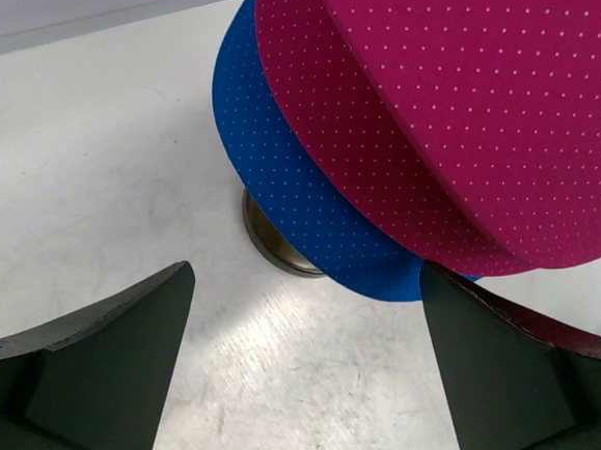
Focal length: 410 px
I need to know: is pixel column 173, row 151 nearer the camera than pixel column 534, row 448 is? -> No
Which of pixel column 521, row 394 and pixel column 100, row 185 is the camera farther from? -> That's pixel column 100, row 185.
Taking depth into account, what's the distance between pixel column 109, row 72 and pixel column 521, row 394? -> Approximately 0.481 m.
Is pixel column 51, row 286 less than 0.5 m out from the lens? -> Yes
